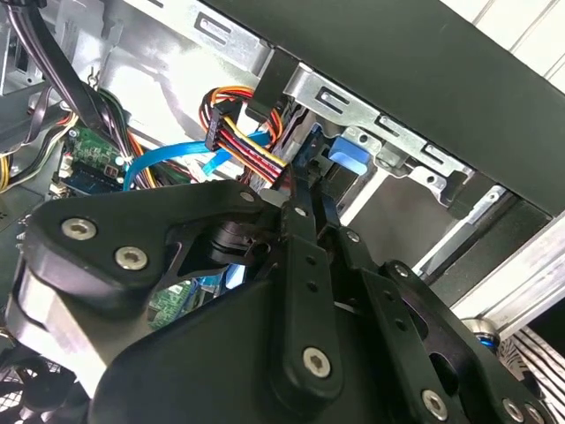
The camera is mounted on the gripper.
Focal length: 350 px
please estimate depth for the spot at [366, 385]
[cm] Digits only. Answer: 7.2
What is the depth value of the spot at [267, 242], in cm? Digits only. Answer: 11.1
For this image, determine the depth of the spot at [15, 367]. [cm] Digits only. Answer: 33.7
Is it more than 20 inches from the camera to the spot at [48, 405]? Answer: no
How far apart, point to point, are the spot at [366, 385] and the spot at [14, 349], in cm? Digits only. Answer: 39.6
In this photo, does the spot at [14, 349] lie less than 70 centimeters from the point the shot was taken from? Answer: yes
